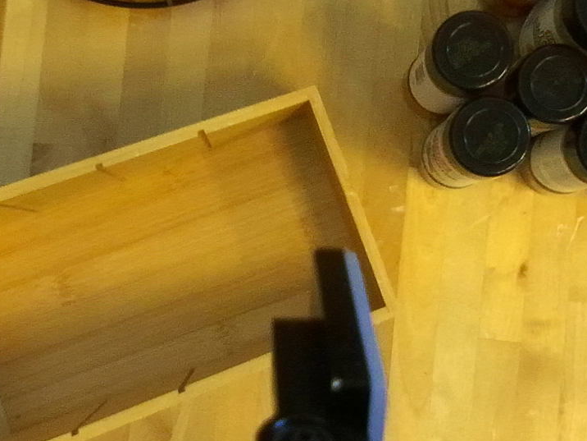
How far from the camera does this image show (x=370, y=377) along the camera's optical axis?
0.371ft

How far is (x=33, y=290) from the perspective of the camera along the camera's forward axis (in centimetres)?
56.1

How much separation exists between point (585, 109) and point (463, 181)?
77mm

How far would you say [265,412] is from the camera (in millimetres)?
574

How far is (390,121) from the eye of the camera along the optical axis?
584mm

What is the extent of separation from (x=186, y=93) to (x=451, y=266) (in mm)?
212

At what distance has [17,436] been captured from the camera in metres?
0.523

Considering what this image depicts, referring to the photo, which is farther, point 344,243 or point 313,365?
point 344,243

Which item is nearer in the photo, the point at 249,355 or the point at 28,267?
the point at 249,355

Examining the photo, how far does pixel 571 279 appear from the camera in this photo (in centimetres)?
58.4

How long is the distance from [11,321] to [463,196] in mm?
312

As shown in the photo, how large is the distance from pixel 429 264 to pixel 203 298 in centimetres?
15.2

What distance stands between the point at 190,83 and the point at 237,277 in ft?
0.444

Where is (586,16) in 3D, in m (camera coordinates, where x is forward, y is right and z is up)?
(0.459, 0.152, 0.106)

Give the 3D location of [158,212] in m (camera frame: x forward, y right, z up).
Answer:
(0.568, -0.090, 0.005)

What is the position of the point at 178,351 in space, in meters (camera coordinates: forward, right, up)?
(0.565, -0.077, -0.087)

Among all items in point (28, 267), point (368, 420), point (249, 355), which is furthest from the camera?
point (28, 267)

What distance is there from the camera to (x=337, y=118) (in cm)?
58.3

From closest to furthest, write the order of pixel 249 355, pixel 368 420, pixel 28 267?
pixel 368 420
pixel 249 355
pixel 28 267

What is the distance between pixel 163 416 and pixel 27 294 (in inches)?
4.79

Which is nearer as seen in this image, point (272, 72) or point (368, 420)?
point (368, 420)

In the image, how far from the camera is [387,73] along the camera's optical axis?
0.585 meters

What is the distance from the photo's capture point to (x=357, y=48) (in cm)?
58.5
